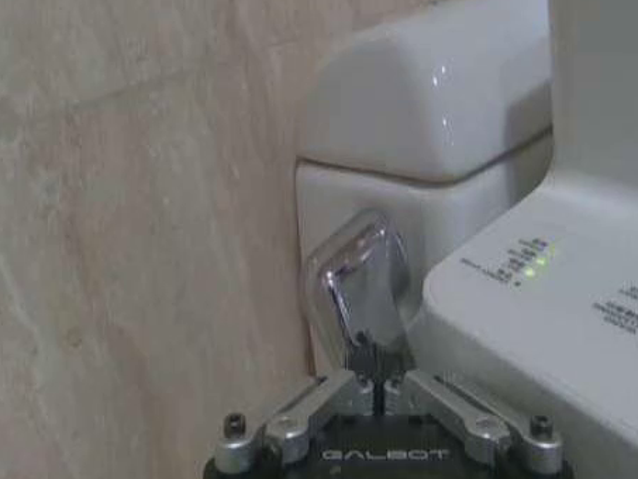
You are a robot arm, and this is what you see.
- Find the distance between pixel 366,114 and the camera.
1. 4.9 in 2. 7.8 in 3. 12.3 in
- 3
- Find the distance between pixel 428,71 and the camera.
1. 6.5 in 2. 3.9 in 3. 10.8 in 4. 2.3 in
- 3
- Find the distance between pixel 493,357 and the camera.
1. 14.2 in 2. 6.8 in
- 2
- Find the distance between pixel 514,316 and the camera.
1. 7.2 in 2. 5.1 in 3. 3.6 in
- 1
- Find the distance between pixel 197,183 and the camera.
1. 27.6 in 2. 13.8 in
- 2
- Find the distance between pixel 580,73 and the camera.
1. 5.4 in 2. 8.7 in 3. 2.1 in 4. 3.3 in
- 2
